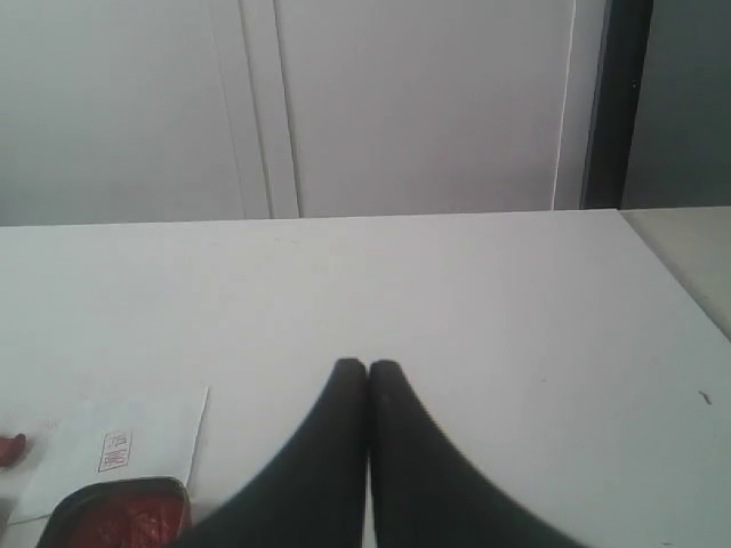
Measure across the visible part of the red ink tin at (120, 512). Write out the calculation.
Physical size ~ 8.4 cm
Edges: (53, 512), (189, 512)
Apparent size = 189 - 53 = 136 px
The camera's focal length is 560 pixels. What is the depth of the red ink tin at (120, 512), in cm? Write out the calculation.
Distance = focal length * physical size / apparent size = 560 * 8.4 / 136 = 34.6 cm
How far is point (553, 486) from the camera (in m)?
0.363
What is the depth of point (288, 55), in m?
0.797
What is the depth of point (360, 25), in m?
0.776
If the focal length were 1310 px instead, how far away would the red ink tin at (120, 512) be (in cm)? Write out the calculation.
Distance = focal length * physical size / apparent size = 1310 * 8.4 / 136 = 80.9 cm
